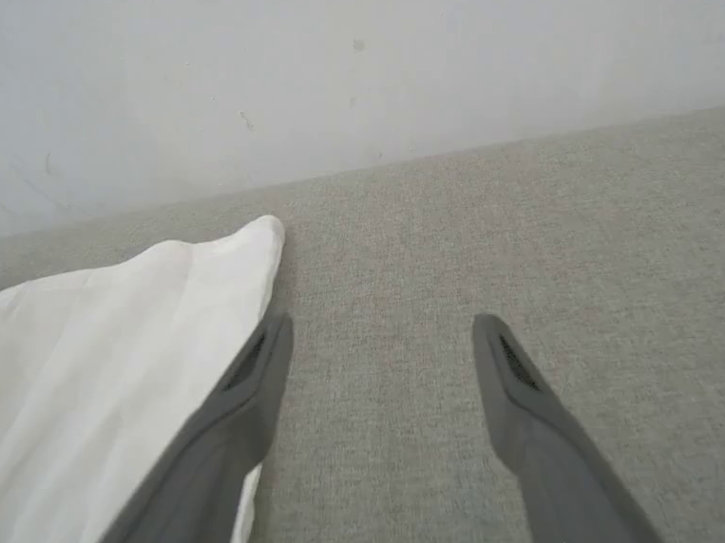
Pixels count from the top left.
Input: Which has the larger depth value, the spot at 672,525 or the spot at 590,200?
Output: The spot at 590,200 is the more distant one.
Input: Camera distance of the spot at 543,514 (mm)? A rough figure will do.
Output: Estimated at 69mm.
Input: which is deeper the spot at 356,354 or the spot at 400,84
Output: The more distant is the spot at 400,84.
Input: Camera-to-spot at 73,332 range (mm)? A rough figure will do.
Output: Close to 263mm.
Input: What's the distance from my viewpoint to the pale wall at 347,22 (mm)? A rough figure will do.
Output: I'd estimate 393mm.
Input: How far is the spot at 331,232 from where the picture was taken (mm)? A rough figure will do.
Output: About 287mm.
